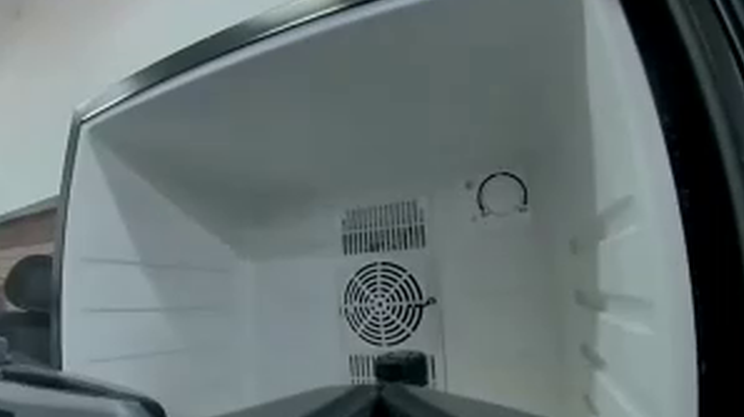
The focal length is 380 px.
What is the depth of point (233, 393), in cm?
36.7
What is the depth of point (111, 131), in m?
0.263
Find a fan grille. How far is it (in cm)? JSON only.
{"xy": [385, 303], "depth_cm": 36.2}
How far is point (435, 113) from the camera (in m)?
0.264
